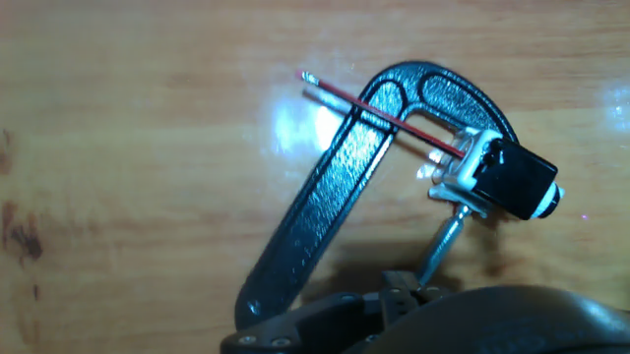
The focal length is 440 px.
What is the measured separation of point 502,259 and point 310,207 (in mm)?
174

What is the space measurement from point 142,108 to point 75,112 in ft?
0.196

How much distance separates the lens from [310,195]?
1.258ft

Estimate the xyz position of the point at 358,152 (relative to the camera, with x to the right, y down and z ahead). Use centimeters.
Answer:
(3.2, -2.2, 38.2)

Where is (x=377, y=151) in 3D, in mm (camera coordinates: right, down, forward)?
(48, -23, 382)

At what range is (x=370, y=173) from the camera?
38.5 centimetres

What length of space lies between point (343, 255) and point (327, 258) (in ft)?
0.047

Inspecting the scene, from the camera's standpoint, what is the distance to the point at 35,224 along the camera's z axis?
398 mm

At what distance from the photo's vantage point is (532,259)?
391mm

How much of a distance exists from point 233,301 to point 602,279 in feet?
1.066

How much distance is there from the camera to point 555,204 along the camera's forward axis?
1.060 ft

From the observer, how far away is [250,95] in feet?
1.297

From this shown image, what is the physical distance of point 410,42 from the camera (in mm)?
393

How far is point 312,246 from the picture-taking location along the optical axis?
38.4 cm

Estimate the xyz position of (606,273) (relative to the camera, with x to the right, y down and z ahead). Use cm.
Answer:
(25.0, 8.3, 39.1)

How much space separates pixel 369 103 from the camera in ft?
1.246

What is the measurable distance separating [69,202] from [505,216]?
385 millimetres

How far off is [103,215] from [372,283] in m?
0.246
